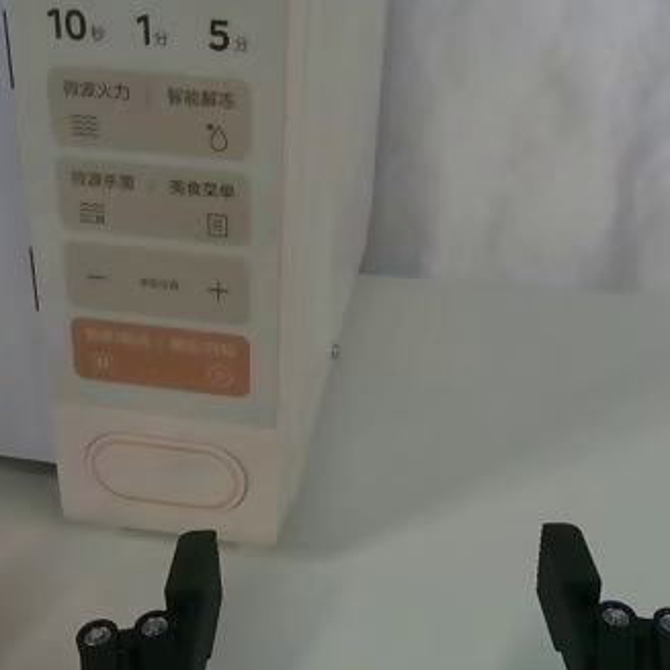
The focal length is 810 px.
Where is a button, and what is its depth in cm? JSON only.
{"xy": [162, 470], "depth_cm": 27.9}
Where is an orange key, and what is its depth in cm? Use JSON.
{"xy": [162, 355], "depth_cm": 25.9}
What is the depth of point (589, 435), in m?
0.389
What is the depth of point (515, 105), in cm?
56.2
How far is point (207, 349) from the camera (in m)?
0.256
